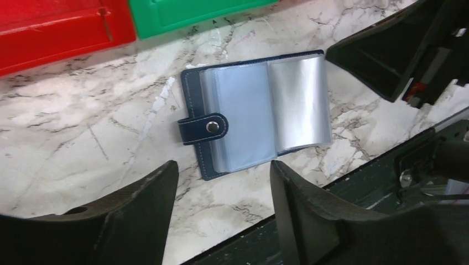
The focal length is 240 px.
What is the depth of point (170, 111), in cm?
20.5
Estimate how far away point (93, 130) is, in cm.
18.3
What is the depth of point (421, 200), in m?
0.391
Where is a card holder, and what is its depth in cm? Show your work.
Pixel: (243, 119)
Endpoints: (246, 60), (262, 163)
Size in pixels = sqrt((262 - 246)**2 + (163 - 60)**2) = 104 px
Real size ~ 9.9 cm
Distance from the camera = focal length * real size / size in pixels = 240 * 9.9 / 104 = 22.8 cm
